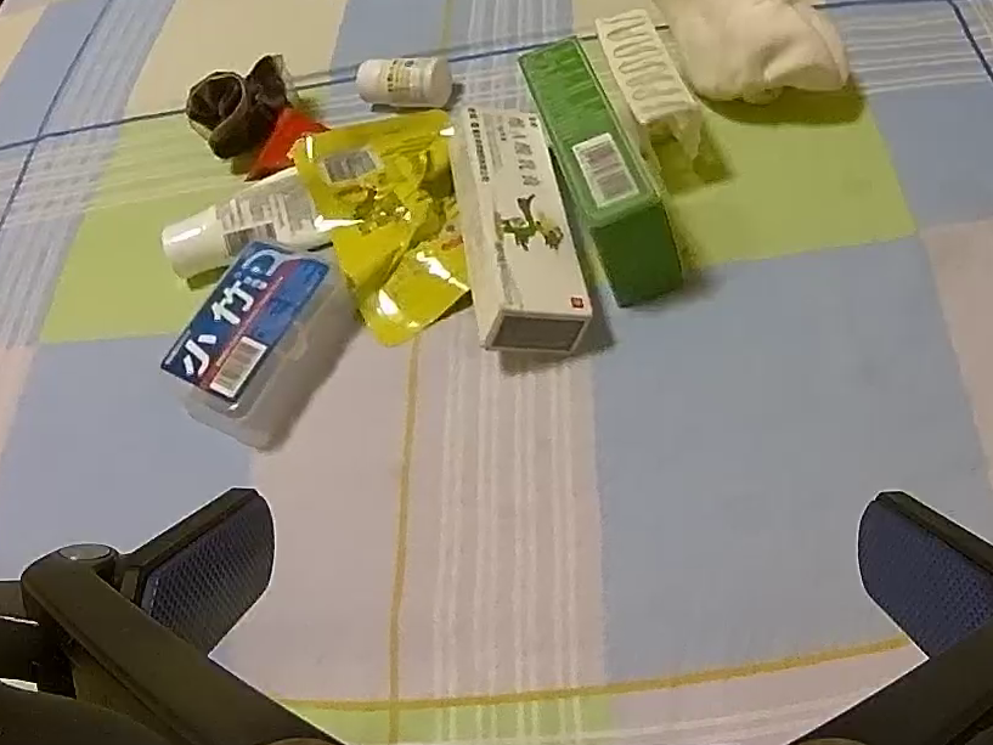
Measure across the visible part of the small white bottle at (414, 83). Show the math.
True span ~ 5.6 cm
Edge pixels: (354, 86), (456, 82)
Apparent span = sqrt((456 - 354)**2 + (86 - 82)**2) = 102 px
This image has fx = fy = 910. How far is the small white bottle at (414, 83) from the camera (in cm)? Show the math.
Distance from the camera = focal length * true span / apparent span = 910 * 5.6 / 102 = 50.0 cm
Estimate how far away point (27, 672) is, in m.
0.075
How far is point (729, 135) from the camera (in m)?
0.438
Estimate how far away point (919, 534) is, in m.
0.107
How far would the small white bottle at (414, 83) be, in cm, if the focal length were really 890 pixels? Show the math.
Distance from the camera = focal length * true span / apparent span = 890 * 5.6 / 102 = 48.9 cm
